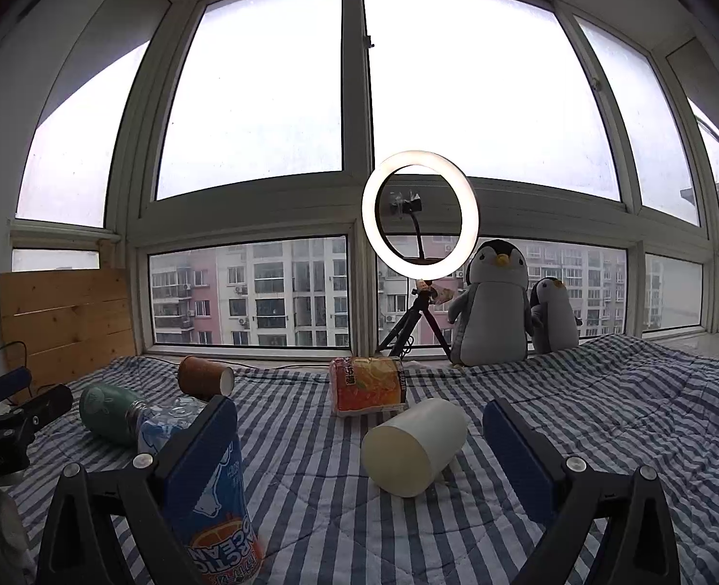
Query: Find the distance between the orange bottle at [368, 386] and the camera.
Result: 0.373 metres.
Query: Can you tell if the brown cup at [205, 377] is more than 0.8 metres away from the camera? (Y/N)
Result: N.
Query: Checking: how far is the white cup at [414, 447] from my camera right now?
Result: 0.213 metres.
Query: which of the spot at pixel [554, 282] and the spot at pixel [285, 305] does the camera see from farther away
Result: The spot at pixel [285, 305].
Query: distance from camera to the spot at pixel [247, 329]?
Result: 0.773 metres.
Query: What's the distance from my viewpoint to the spot at pixel [471, 153]?
Result: 0.705 metres.
Query: Let me know the depth of the spot at pixel [562, 199].
Result: 0.634 metres.
